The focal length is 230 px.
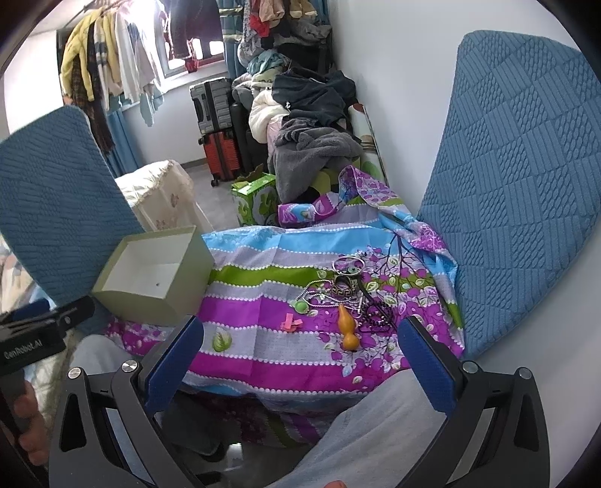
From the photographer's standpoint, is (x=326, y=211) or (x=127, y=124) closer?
(x=326, y=211)

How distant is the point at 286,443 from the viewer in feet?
1.54

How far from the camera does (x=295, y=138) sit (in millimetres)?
740

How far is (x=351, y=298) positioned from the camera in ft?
1.36

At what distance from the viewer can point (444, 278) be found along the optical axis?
14.34 inches

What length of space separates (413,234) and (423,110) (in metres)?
0.34

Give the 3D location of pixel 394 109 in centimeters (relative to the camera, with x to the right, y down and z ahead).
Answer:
(32.7, -48.1, 62.8)

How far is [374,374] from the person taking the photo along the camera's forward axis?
306 mm

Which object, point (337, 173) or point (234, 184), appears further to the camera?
point (234, 184)

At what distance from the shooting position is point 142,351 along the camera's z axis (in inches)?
13.65

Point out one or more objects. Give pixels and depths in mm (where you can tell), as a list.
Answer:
- black-and-gold patterned band (344, 288)
- green bead (300, 306): 402 mm
- smooth orange gourd-shaped pendant (348, 328): 351 mm
- small pink clip (289, 322): 374 mm

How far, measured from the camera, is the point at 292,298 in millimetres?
423

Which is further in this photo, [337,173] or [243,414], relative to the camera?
[337,173]

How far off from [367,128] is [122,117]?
7.813ft

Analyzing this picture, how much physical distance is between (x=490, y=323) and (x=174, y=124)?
2623 mm

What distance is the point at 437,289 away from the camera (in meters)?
0.38

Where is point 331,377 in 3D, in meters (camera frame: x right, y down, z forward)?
(0.050, 0.190, 0.308)

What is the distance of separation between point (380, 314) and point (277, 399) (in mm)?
227
